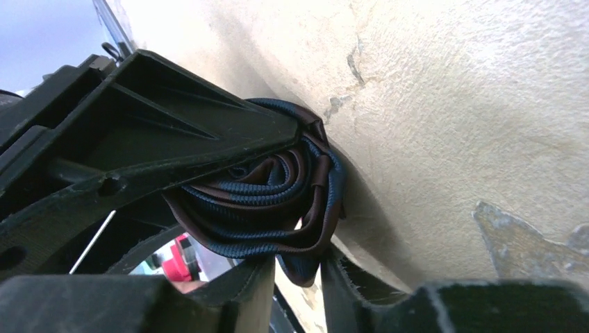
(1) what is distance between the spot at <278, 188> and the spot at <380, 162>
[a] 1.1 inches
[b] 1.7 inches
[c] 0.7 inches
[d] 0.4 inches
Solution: [b] 1.7 inches
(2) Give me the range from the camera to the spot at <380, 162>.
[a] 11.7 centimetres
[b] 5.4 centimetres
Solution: [a] 11.7 centimetres
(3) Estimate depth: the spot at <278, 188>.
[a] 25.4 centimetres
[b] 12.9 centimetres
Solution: [b] 12.9 centimetres
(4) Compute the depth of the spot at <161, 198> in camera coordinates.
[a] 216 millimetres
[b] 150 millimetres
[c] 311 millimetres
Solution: [b] 150 millimetres
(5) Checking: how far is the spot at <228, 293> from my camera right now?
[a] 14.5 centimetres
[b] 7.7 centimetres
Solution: [b] 7.7 centimetres
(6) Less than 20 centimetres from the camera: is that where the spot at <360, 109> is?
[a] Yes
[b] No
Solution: [a] Yes
